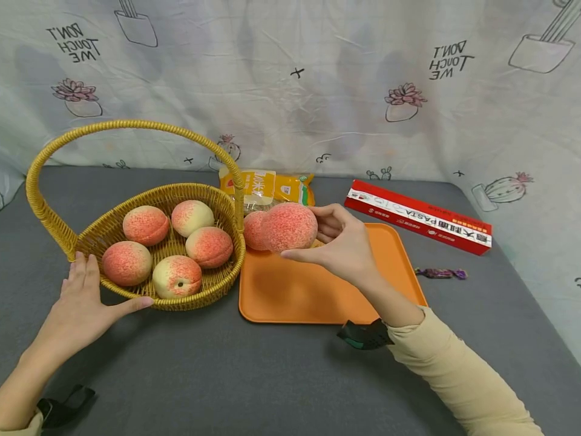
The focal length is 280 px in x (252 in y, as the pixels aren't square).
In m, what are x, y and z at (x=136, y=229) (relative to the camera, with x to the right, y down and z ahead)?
(-0.250, 0.021, 0.433)

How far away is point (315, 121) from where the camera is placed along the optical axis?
57.4 cm

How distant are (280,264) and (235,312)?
0.121m

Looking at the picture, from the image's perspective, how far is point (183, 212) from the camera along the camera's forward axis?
1.510ft

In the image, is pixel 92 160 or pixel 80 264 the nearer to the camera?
pixel 80 264

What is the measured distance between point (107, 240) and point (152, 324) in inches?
6.90

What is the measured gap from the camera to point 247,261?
507 mm

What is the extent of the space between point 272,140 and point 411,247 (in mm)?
368

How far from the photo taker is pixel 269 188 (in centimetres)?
58.9

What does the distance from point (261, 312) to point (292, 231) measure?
19.1cm

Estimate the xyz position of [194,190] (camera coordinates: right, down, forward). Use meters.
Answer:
(-0.181, -0.058, 0.517)

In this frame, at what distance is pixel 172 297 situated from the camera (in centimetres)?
38.1

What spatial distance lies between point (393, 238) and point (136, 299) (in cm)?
47.3

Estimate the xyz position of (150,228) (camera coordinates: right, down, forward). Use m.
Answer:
(-0.231, 0.020, 0.442)

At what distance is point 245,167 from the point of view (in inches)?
25.14

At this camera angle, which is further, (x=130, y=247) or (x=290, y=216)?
(x=130, y=247)

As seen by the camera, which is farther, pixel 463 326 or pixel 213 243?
pixel 463 326

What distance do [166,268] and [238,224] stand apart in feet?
0.415

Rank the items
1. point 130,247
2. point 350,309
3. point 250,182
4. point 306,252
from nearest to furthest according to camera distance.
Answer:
point 306,252 → point 130,247 → point 350,309 → point 250,182

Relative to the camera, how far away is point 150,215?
1.467 ft

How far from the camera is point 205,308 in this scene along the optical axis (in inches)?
17.24

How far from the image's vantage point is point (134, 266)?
1.300 feet

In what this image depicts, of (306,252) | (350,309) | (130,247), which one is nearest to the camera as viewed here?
(306,252)
